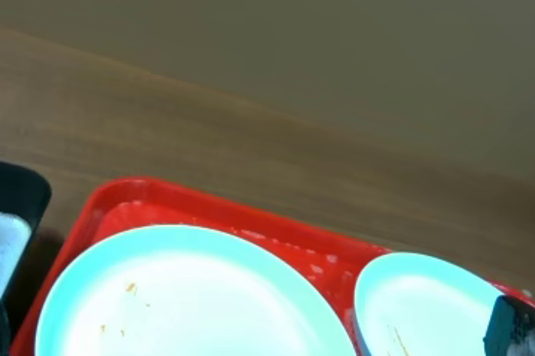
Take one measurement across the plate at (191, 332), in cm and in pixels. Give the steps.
Real size ≈ 18.1 cm
Opposite edges: (39, 322), (340, 322)
Size in pixels = 340 - 39 = 301 px
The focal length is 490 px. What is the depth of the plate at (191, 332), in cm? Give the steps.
Distance = focal length * real size / size in pixels = 490 * 18.1 / 301 = 29.5 cm
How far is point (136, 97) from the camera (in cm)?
52.3
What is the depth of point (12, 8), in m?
0.537
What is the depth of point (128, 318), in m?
0.284
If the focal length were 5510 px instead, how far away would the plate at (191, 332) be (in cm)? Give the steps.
Distance = focal length * real size / size in pixels = 5510 * 18.1 / 301 = 331.3 cm
